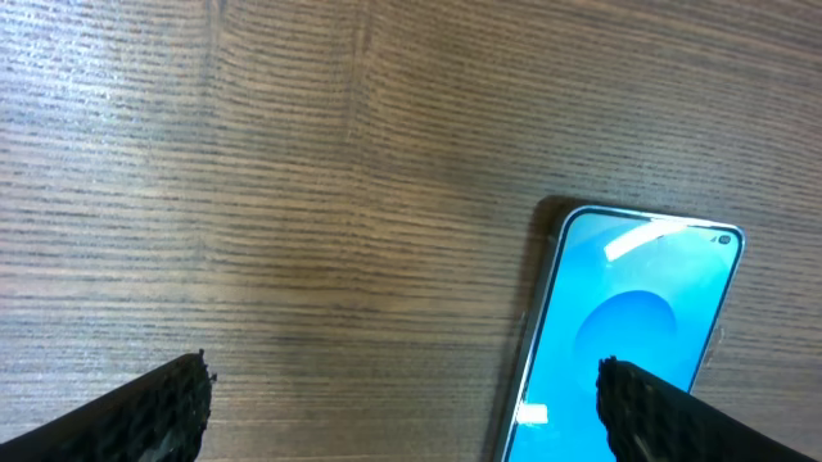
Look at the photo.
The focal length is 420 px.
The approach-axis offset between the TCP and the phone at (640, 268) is 48 millimetres.
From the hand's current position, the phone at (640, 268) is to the right.
